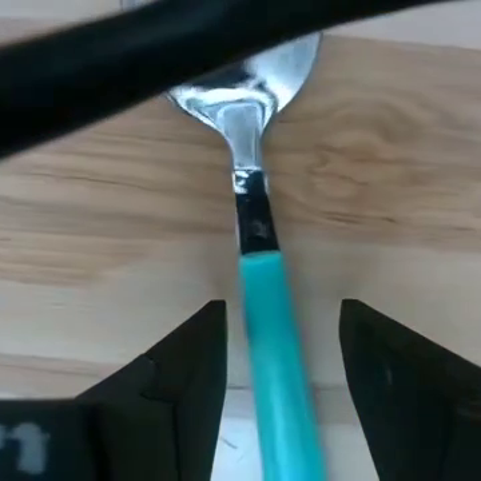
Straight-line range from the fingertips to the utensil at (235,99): 0.055 meters.
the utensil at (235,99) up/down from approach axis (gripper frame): 0.053 meters up.
